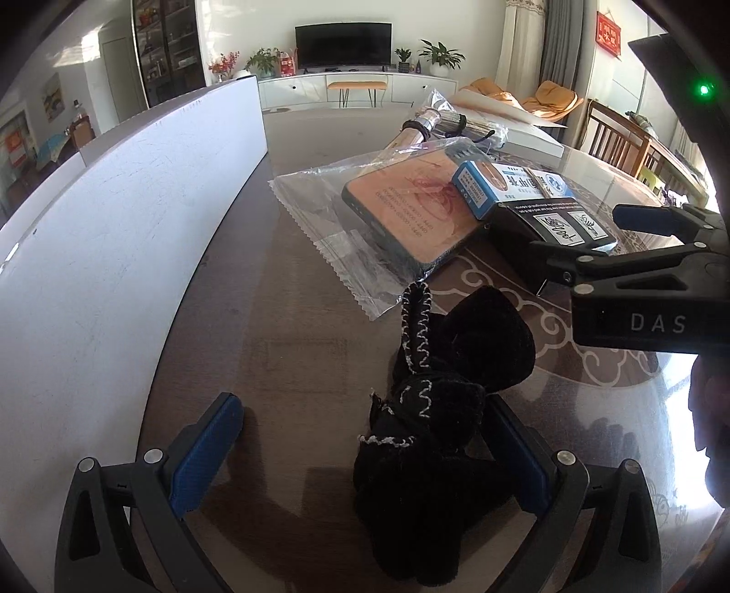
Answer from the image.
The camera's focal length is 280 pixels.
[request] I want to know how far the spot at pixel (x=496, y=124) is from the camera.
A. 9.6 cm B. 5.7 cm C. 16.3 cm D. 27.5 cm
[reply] D.
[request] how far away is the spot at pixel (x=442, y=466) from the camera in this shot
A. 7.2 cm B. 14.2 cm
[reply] A.
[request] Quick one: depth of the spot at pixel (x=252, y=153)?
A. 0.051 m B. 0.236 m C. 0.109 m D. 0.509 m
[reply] B.
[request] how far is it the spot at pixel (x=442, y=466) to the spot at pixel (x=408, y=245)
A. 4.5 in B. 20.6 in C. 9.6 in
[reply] A.
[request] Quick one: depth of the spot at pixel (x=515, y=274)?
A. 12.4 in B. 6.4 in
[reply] B.
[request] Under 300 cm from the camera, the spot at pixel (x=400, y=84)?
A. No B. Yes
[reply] B.
